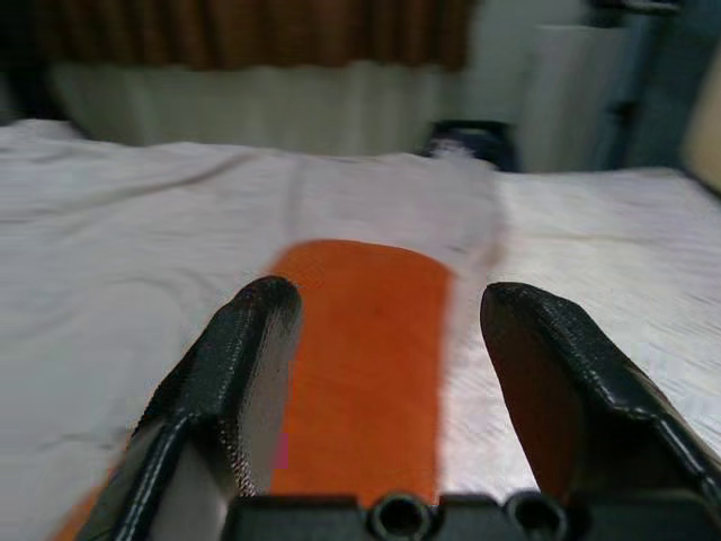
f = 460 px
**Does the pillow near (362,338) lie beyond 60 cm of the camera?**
No.

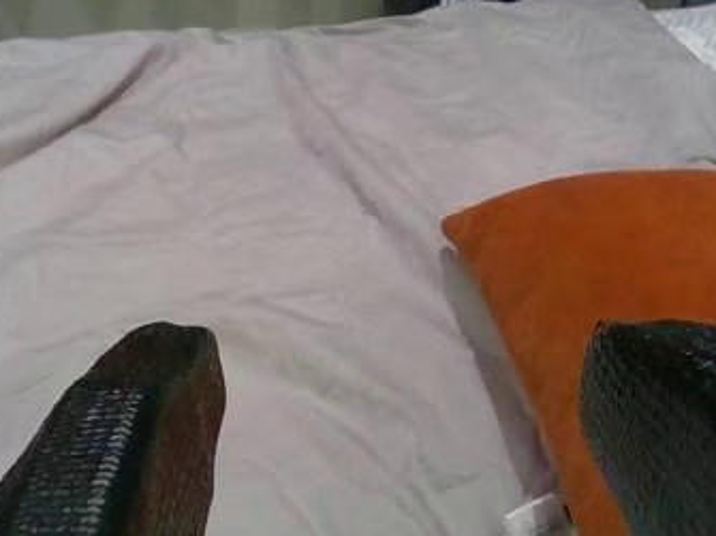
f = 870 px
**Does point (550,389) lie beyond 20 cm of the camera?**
Yes.

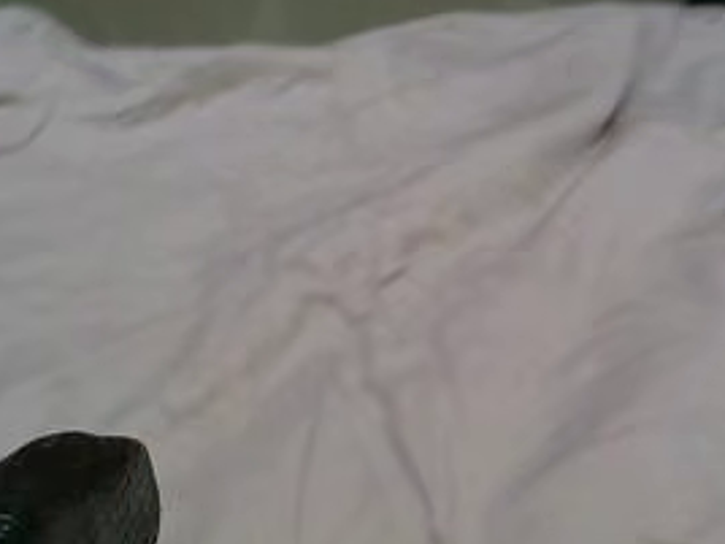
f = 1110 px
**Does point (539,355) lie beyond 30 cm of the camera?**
Yes.

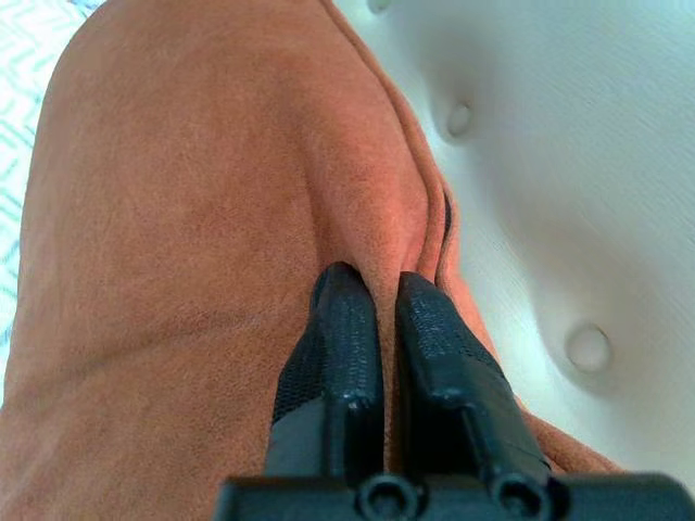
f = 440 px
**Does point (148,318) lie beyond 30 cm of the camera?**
No.

